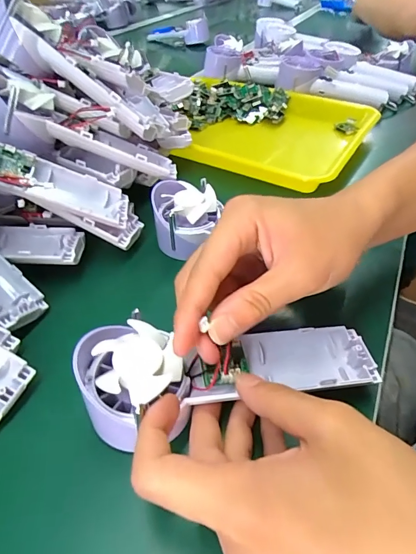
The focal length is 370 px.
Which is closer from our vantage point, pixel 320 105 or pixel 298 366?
pixel 298 366

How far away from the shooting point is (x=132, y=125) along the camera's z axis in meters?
0.323

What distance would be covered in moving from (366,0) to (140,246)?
0.867 m

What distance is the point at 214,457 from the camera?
18.4 cm

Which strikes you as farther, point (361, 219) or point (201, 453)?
point (361, 219)

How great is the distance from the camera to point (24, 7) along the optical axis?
309 millimetres

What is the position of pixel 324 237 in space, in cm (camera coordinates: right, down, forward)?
(6.5, -2.2, 20.4)

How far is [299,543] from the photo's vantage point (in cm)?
12.8

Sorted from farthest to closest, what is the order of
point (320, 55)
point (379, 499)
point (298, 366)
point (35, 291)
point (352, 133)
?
point (320, 55) > point (352, 133) > point (35, 291) > point (298, 366) > point (379, 499)

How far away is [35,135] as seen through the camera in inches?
12.06

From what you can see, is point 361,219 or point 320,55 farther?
point 320,55

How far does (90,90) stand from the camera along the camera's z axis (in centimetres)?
32.0

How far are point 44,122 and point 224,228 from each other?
204mm

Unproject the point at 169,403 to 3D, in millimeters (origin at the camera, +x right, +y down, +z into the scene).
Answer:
(-19, 63, 186)

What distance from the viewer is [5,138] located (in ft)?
0.991

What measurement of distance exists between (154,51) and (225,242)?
0.902 m

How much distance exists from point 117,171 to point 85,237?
0.071 meters

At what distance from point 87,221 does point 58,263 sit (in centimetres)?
4.2

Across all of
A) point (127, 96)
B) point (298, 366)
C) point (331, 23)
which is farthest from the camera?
point (331, 23)

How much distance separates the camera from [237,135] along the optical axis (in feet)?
1.785

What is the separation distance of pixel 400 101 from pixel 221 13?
3.654ft

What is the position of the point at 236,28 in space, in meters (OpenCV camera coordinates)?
(0.097, -0.844, 1.233)

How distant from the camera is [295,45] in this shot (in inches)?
27.81
